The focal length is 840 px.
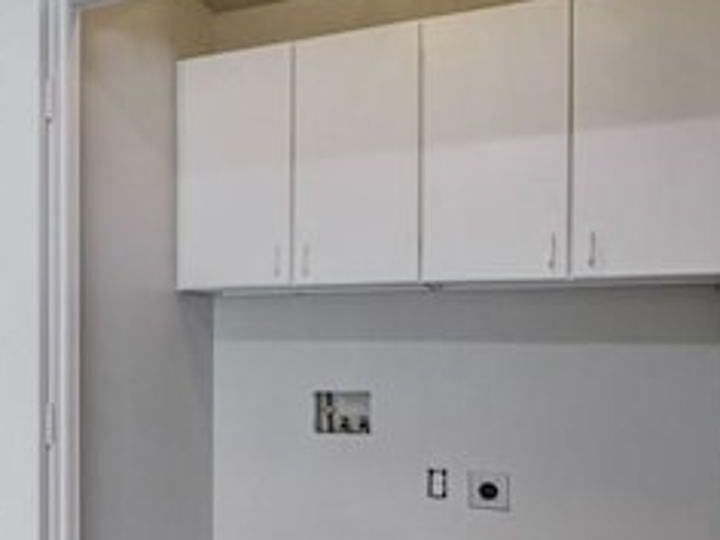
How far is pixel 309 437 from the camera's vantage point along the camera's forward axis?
3.03 m

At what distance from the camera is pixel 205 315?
3096 mm

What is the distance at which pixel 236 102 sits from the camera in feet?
9.45

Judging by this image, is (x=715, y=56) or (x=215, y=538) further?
(x=215, y=538)

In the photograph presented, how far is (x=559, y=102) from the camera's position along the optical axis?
8.53 ft

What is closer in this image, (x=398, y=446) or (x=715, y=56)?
(x=715, y=56)

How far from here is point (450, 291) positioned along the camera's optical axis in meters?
2.93

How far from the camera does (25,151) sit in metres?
1.92

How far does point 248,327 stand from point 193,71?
94cm

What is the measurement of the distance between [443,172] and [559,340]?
665mm

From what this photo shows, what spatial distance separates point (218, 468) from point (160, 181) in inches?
43.7

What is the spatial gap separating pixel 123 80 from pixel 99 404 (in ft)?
3.30

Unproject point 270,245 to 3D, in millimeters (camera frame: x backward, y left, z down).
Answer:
(-2800, 316, -77)

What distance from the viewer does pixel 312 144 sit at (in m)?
2.80

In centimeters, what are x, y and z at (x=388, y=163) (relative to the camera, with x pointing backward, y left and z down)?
(-273, -6, -32)

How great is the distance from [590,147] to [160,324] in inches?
54.7

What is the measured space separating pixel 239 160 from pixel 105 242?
64 cm

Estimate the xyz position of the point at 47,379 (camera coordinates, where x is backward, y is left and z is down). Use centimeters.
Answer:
(-193, 77, 27)

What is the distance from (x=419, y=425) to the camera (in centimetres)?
294

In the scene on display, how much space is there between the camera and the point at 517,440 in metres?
2.86
